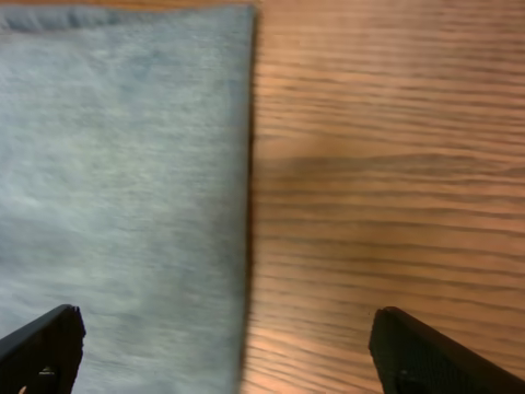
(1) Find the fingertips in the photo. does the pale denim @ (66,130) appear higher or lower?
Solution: Higher
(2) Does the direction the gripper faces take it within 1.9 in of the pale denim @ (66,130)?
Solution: No
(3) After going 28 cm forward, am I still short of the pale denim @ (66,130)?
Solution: No
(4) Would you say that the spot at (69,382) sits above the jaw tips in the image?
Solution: No
